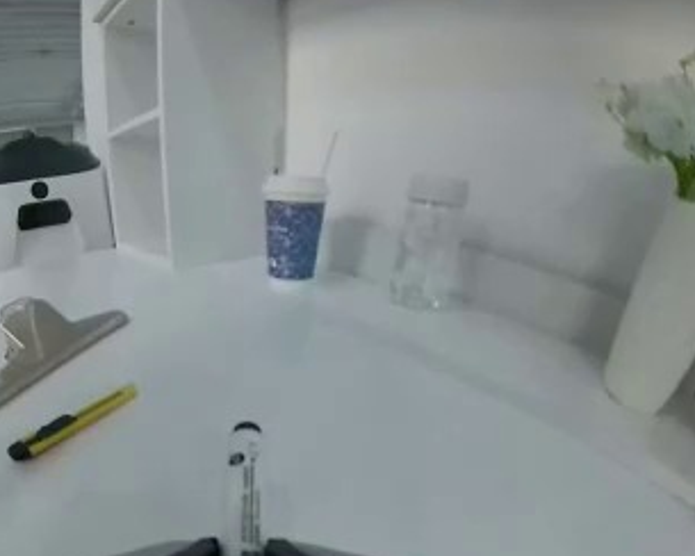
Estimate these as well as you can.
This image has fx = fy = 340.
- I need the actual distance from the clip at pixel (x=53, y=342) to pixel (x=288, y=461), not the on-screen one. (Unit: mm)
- Estimated: 233 mm.
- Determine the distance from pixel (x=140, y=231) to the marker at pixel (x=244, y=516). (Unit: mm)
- The distance is about 790 mm.
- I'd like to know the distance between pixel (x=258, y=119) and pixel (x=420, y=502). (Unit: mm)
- I get 633 mm.
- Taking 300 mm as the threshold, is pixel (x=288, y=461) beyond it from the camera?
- no
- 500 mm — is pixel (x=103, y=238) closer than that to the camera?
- no
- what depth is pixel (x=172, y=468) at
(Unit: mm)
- Somewhere near 147 mm.
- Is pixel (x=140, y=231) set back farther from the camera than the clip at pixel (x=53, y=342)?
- yes
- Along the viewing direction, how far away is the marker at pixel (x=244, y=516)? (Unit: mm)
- I'd say 76 mm.
